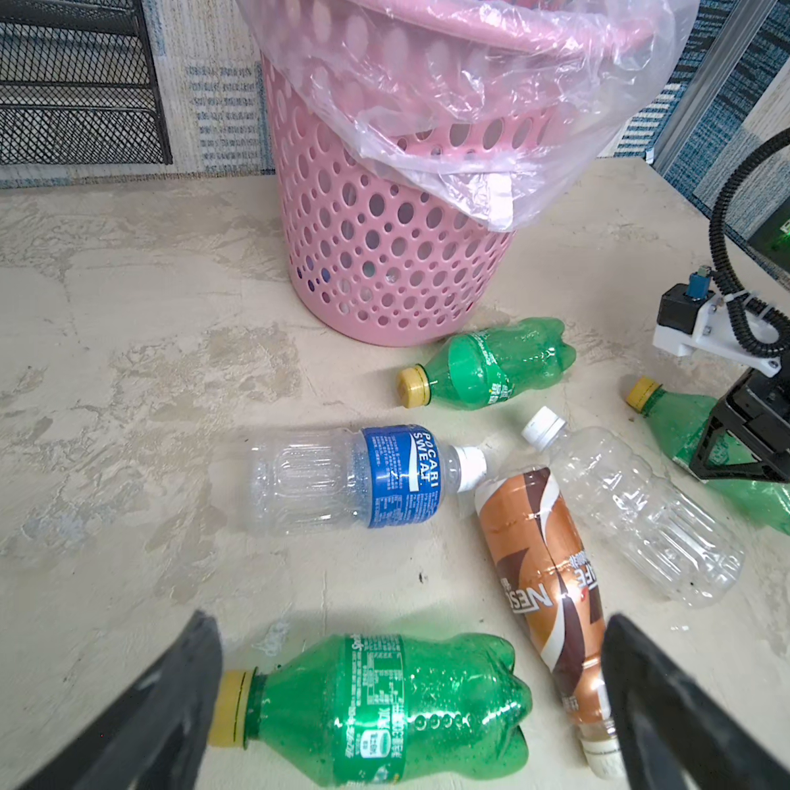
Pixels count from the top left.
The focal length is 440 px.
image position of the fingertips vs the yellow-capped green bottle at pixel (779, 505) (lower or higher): lower
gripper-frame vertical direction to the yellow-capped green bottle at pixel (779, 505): down
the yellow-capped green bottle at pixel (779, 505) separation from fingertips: 0.383 metres
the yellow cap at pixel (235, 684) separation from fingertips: 0.171 metres
